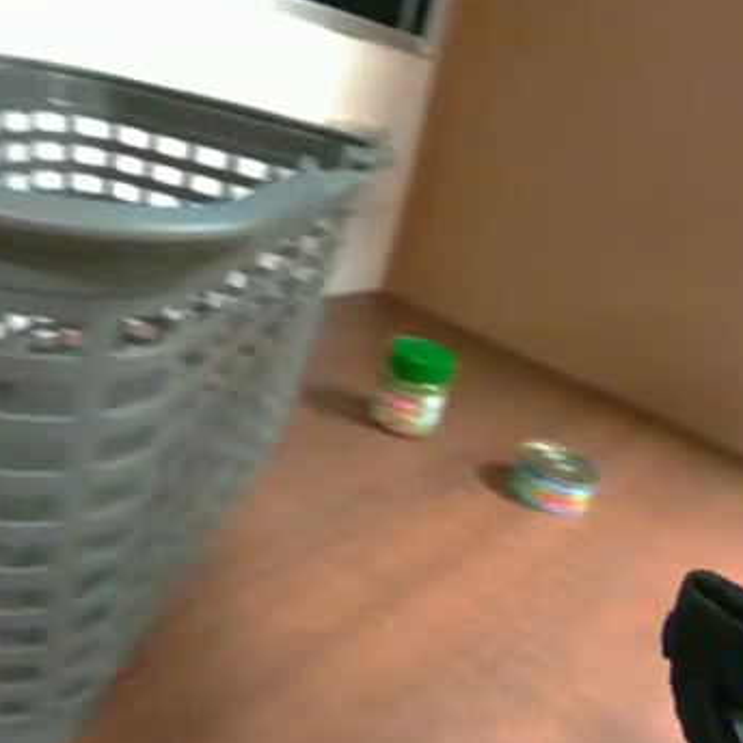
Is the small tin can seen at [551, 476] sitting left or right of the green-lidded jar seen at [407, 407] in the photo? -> right
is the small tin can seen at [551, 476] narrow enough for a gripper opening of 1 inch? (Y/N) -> N
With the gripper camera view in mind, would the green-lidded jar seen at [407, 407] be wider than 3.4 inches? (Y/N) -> N
